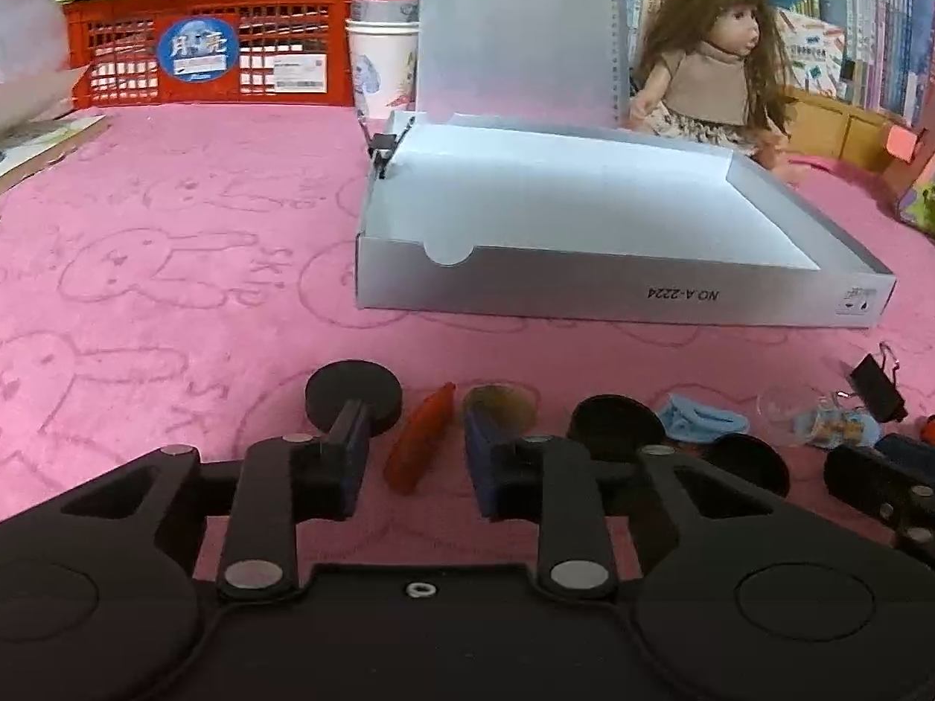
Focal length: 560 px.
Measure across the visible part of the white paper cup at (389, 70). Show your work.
Real size ≈ 6.4 cm
Edge pixels: (351, 69), (415, 72)
Apparent size = √((415 − 351)² + (72 − 69)²) = 64 px
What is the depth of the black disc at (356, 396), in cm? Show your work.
Real size ≈ 3.4 cm
Edge pixels: (304, 393), (402, 400)
Apparent size = √((402 − 304)² + (400 − 393)²) = 98 px
Distance = focal length × real size ÷ apparent size = 560 × 3.4 ÷ 98 = 19.4 cm
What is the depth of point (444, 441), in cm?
17.9
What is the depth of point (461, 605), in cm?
5.5
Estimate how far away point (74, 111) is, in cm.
59.6
